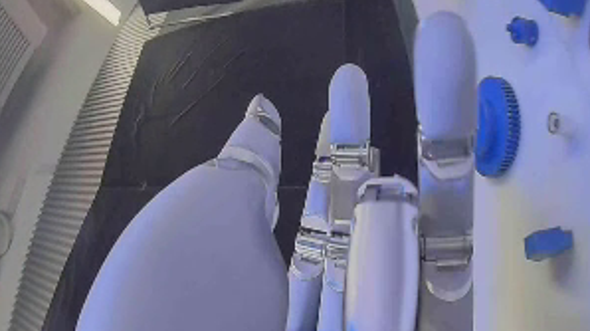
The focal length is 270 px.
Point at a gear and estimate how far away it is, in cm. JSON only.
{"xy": [497, 125], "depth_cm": 14.3}
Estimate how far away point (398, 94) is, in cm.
77.9
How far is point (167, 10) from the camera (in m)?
1.29
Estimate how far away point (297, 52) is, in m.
0.98
